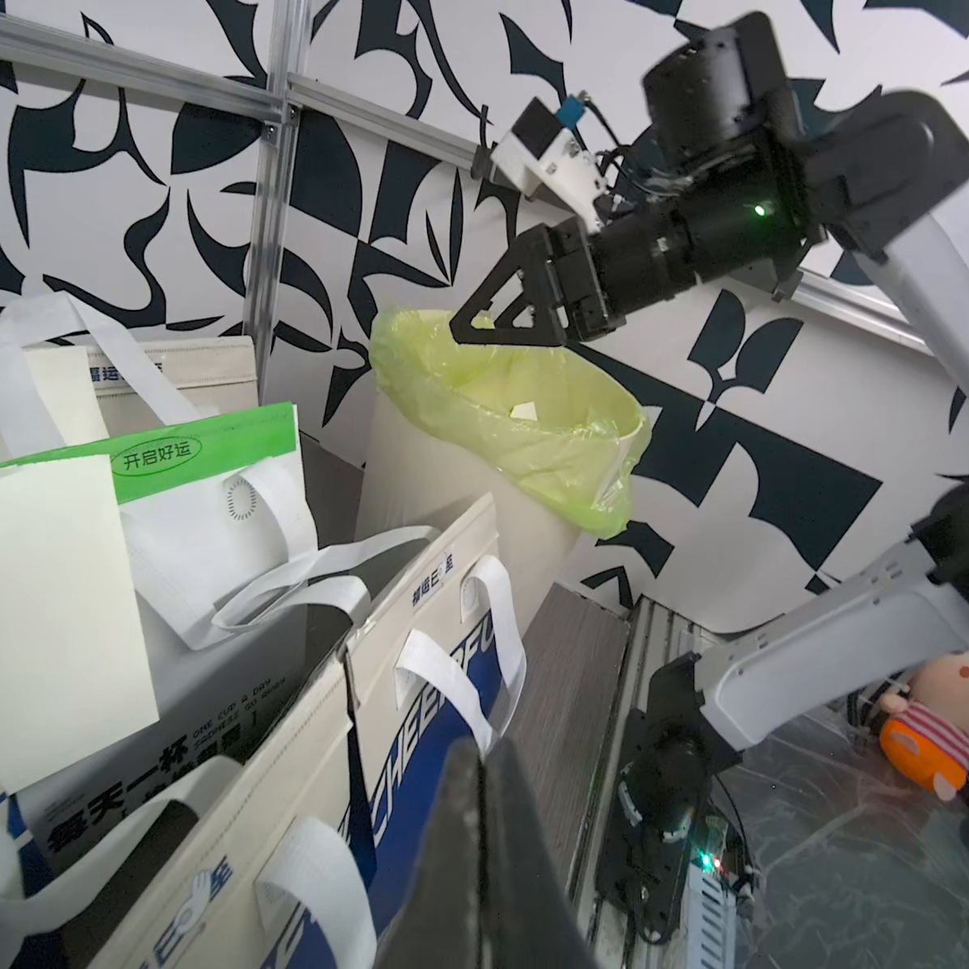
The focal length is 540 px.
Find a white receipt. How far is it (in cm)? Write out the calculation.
Pixel: (31, 543)
Edges: (16, 466), (75, 762)
Apparent size = √((75 − 16)² + (762 − 466)²) = 302 px
Actual size ≈ 13.9 cm
Distance from the camera = focal length × actual size ÷ apparent size = 540 × 13.9 ÷ 302 = 24.9 cm
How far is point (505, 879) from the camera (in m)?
0.06
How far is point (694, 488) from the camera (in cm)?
73.0
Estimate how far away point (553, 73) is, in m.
0.64
